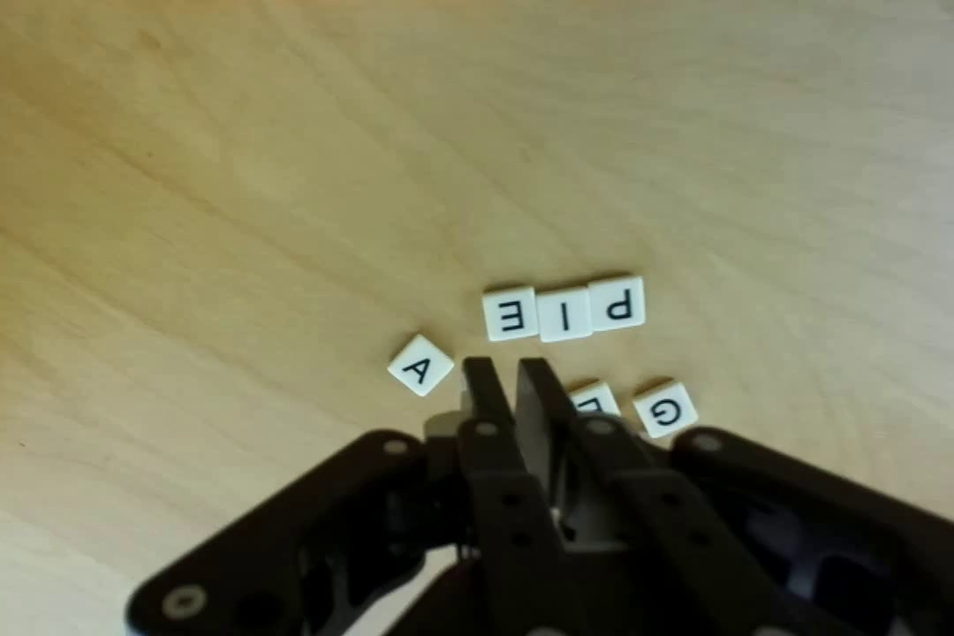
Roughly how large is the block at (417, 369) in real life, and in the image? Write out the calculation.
True span ~ 1.9 cm
Edges: (405, 385), (436, 347)
Span in the image = sqrt((436 - 405)**2 + (385 - 347)**2) = 49 px
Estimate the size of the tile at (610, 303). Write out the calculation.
True span ~ 1.9 cm
Edges: (591, 306), (644, 300)
Span in the image = sqrt((644 - 591)**2 + (306 - 300)**2) = 53 px
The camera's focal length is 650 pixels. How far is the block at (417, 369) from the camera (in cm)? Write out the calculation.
Depth = focal length * true span / span in the image = 650 * 1.9 / 49 = 25.2 cm
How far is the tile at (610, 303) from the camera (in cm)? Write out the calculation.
Depth = focal length * true span / span in the image = 650 * 1.9 / 53 = 23.3 cm
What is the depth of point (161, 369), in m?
0.259
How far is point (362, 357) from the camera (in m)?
0.251
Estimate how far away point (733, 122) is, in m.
0.210
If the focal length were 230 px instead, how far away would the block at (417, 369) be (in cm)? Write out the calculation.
Depth = focal length * true span / span in the image = 230 * 1.9 / 49 = 8.9 cm
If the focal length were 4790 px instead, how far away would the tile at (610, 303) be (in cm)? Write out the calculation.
Depth = focal length * true span / span in the image = 4790 * 1.9 / 53 = 171.7 cm
